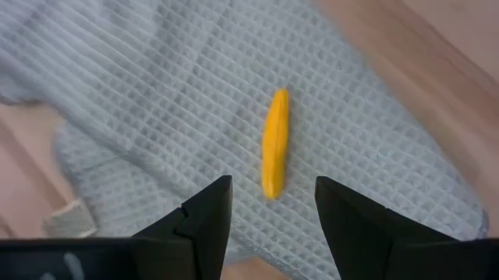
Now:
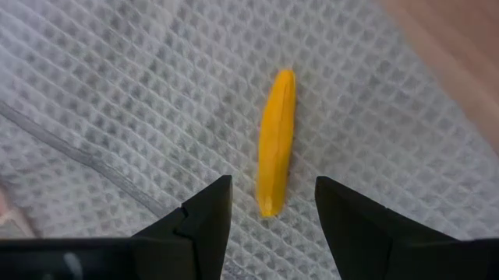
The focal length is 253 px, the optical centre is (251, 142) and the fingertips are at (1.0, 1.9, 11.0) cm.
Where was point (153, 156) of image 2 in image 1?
[183, 156]
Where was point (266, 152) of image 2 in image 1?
[267, 150]
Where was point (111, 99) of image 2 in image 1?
[153, 114]
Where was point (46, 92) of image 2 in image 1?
[108, 110]
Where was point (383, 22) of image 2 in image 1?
[351, 54]
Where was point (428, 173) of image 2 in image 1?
[391, 163]
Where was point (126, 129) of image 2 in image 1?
[164, 136]
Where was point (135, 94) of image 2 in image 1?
[170, 110]
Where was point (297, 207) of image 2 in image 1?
[293, 192]
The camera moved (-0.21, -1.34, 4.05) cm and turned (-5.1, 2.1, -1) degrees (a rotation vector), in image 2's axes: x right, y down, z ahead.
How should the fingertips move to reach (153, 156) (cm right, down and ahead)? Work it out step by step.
Match in image 1: (183, 156)
Lens distortion: small
Without the rotation = (183, 156) rotated by (5.1, -2.1, 1) degrees = (173, 132)
Shift in y = 132 - 156 = -24 px
Pixels from centre = 132 - 142 = -10 px
Depth = (focal length * move down - pixels from centre * move ahead) / shift = (253 * (-1.34) - (-10) * 4.05) / (-24) = (-339.02 - (-40.5)) / (-24) = -298.52 / (-24) = 12.4 cm
Right of the camera = (x - centre x) * depth / focal length = (153 - 251) * 12.4 / 253 = -4.8 cm
Down from the camera = (y - centre y) * depth / focal length = (156 - 142) * 12.4 / 253 = 0.7 cm
From the fingertips = (right, down, depth) - fingertips = (-4.8, 0.7, 12.4) - (1.0, 1.9, 11.0) = (-5.8, -1.2, 1.4) cm
Between the fingers? no
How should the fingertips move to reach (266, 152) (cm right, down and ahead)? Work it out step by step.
Match in image 1: (267, 150)
Lens distortion: small
Without the rotation = (267, 150) rotated by (5.1, -2.1, 1) degrees = (258, 128)
Shift in y = 128 - 152 = -24 px
Pixels from centre = 128 - 142 = -14 px
Depth = (focal length * move down - pixels from centre * move ahead) / shift = (253 * (-1.34) - (-14) * 4.05) / (-24) = (-339.02 - (-56.7)) / (-24) = -282.32 / (-24) = 11.8 cm
Right of the camera = (x - centre x) * depth / focal length = (266 - 251) * 11.8 / 253 = 0.7 cm
Down from the camera = (y - centre y) * depth / focal length = (152 - 142) * 11.8 / 253 = 0.5 cm
From the fingertips = (right, down, depth) - fingertips = (0.7, 0.5, 11.8) - (1.0, 1.9, 11.0) = (-0.3, -1.4, 0.8) cm
Between the fingers? maybe
